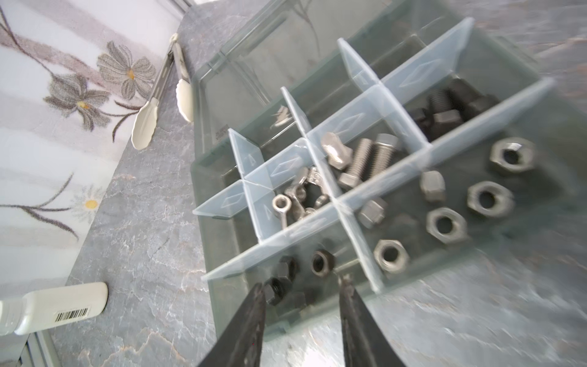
Input: With zero at the image's left edge, would a horizontal ruler reading at the black nut at pixel 323,259 exceed one at the wide nut at pixel 512,156?
Output: no
Input: If horizontal pixel positions are counted from the image's left edge, is the wide nut at pixel 512,156's value larger or smaller than the gripper's?
Output: larger
Input: With y growing downward, would a filter keeping objects whose y is greater than the y of the wide nut at pixel 512,156 keep the black nut at pixel 323,259?
Output: yes
